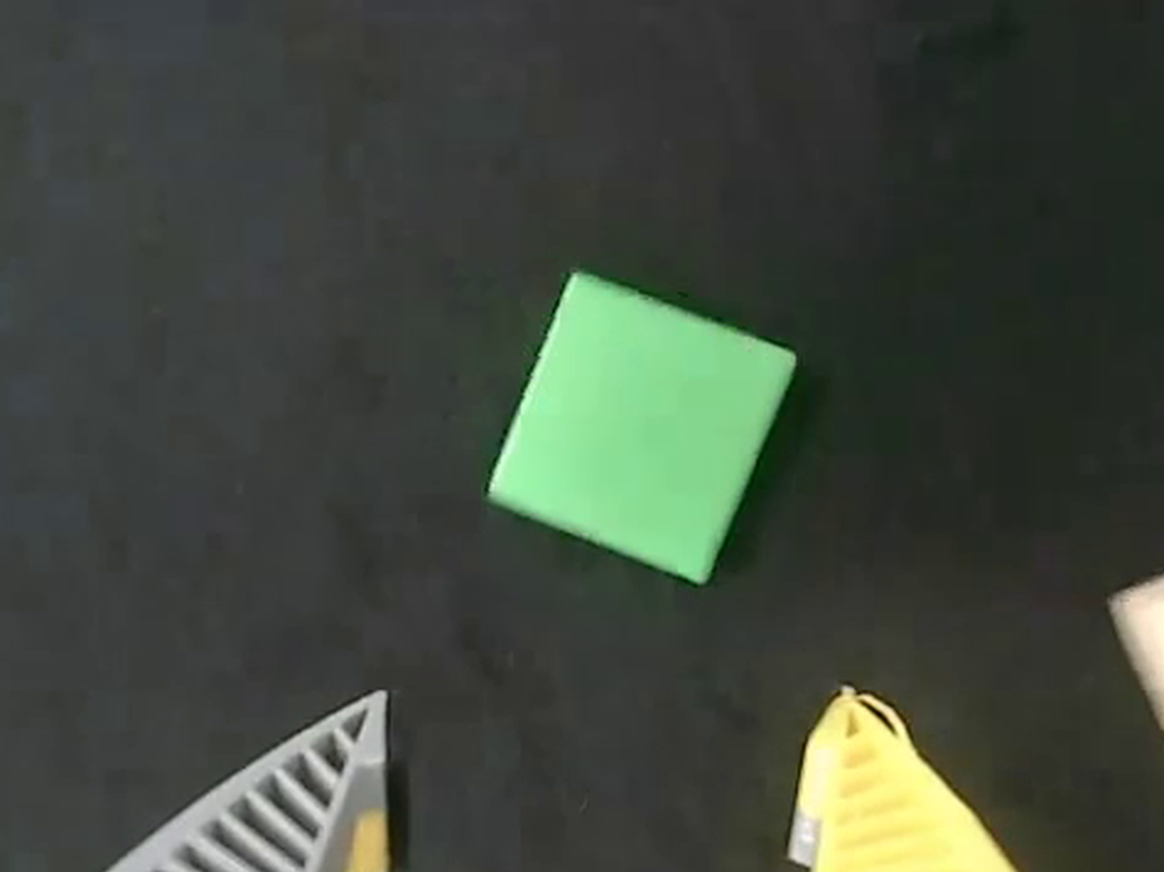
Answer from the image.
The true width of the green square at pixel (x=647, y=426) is 0.034 meters.
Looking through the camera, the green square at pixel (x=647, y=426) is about 0.160 meters away.
